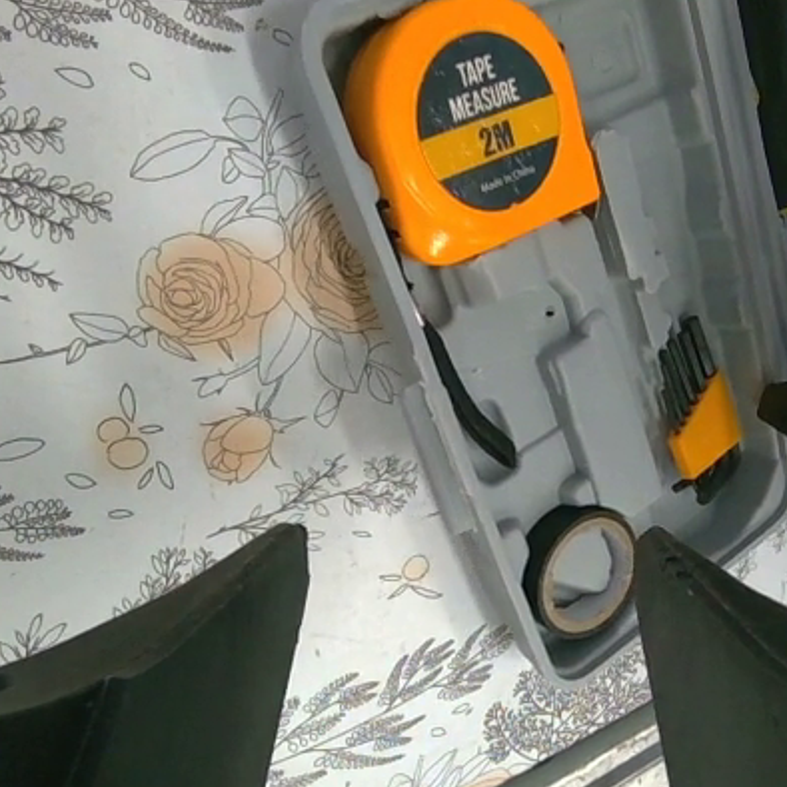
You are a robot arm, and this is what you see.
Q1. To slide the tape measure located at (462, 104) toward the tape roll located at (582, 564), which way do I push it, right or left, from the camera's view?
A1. right

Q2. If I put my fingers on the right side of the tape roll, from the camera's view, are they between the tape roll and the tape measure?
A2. no

